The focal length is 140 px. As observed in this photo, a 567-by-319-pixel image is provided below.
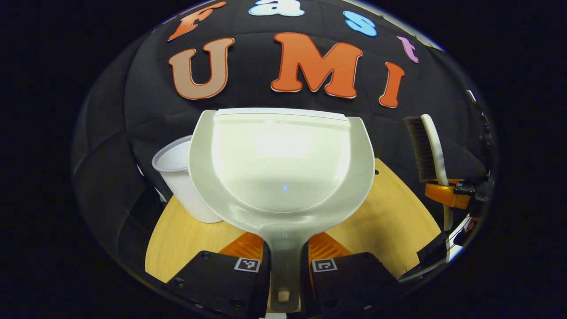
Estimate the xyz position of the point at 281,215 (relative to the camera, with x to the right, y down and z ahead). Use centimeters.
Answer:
(-0.1, 6.4, 14.0)

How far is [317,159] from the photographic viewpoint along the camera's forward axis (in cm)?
16.6

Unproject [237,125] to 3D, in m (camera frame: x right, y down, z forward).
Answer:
(-0.055, -0.050, 0.162)

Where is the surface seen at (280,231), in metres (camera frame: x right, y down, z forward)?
(-0.002, 0.068, 0.108)

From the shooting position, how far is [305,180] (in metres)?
0.16

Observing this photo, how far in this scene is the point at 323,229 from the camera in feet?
0.35

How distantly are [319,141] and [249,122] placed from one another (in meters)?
0.09

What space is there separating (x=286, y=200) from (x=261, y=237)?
60 mm

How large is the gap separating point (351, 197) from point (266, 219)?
90 mm

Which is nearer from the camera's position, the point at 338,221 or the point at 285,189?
the point at 338,221

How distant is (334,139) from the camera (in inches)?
6.68

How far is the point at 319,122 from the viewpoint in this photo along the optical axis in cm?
16.8

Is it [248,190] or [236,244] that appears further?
[248,190]

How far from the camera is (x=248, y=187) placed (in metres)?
0.15

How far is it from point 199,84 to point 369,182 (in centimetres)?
46.1

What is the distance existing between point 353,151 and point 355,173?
3.3cm

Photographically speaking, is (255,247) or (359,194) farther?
(359,194)

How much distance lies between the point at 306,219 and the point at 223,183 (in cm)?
10.1

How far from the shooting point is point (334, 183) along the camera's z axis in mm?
160

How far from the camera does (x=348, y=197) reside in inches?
5.26

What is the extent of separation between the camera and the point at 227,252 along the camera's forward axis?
7.6cm
